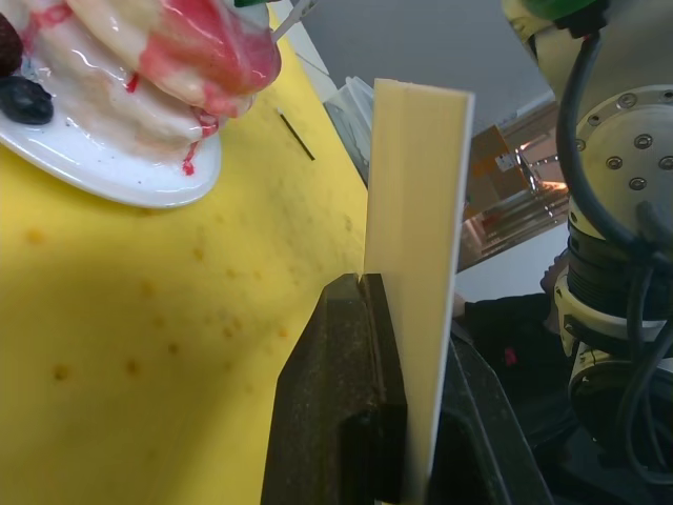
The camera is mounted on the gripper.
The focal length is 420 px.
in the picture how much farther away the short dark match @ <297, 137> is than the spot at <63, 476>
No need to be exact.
roughly 23 centimeters

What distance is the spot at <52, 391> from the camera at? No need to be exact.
roughly 10 centimeters

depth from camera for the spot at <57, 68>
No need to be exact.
roughly 12 centimeters

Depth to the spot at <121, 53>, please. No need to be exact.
roughly 12 centimeters

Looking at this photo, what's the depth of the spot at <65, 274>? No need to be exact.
roughly 12 centimeters

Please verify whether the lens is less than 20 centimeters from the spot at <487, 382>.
yes

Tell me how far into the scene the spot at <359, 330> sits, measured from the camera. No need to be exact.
roughly 7 centimeters

